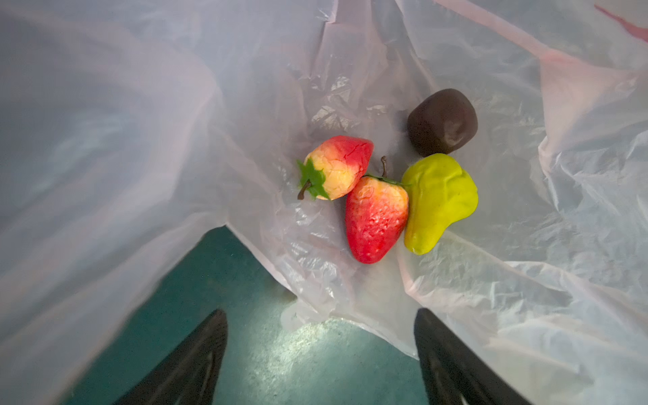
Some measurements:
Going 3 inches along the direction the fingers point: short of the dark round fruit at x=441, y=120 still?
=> yes
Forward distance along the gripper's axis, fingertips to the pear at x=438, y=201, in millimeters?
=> 117 millimeters
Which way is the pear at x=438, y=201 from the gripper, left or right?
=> right
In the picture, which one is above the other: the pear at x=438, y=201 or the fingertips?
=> the pear at x=438, y=201
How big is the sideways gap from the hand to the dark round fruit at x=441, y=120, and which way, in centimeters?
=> right by 12.0 centimeters
